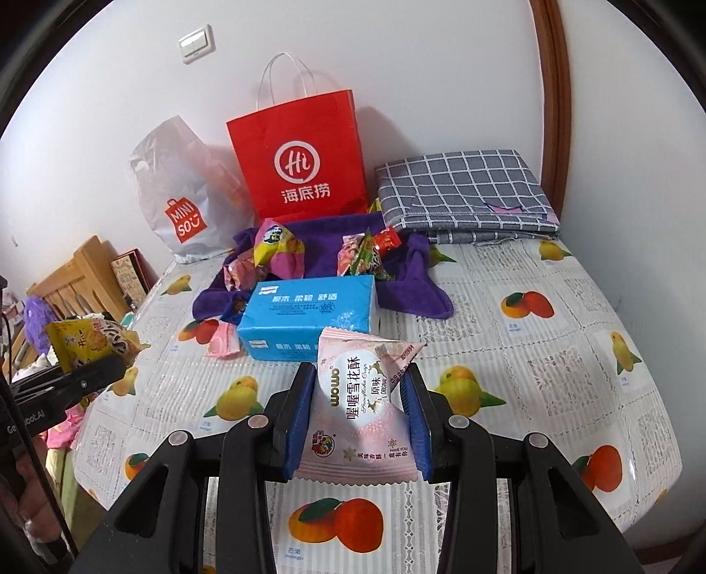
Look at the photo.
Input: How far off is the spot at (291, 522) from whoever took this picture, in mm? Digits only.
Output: 179
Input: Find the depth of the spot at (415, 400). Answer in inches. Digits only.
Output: 3.6
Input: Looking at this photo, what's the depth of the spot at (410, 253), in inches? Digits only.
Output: 15.6
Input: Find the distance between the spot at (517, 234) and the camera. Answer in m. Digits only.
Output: 0.420
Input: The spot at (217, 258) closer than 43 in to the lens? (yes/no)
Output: yes
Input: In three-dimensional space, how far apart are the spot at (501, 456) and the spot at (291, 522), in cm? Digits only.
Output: 21.8
